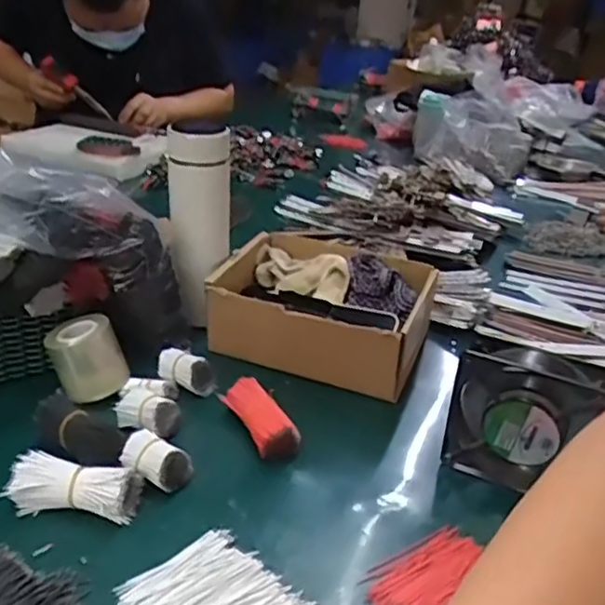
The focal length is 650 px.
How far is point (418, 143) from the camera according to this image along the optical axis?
5.399 ft

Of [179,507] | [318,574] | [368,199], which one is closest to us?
[318,574]

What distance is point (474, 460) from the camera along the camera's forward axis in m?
0.56

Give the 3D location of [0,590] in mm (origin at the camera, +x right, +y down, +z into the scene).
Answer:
(-197, 188, 423)

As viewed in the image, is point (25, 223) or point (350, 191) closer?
point (25, 223)

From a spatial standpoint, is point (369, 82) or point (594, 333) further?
point (369, 82)

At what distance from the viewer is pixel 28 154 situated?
47.76 inches

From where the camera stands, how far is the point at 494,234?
3.449 ft

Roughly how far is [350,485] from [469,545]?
11.1 centimetres

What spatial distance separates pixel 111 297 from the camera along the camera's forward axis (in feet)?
2.13

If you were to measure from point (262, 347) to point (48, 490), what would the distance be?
0.862 ft

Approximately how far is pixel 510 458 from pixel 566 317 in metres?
0.29

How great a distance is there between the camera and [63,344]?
593mm

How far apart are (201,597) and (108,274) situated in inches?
13.11

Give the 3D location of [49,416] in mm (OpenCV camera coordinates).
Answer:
(-216, 97, 553)

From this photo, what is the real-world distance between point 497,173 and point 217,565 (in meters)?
1.16

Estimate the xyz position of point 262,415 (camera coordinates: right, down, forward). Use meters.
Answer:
(-0.036, 0.102, 0.583)

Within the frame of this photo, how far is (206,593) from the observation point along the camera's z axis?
1.412ft

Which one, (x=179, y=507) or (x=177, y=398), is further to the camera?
(x=177, y=398)

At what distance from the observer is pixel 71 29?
1426 mm

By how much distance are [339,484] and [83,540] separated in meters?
0.20

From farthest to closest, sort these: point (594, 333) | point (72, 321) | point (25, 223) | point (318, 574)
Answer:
point (594, 333)
point (72, 321)
point (25, 223)
point (318, 574)

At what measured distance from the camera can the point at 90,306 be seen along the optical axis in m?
0.65
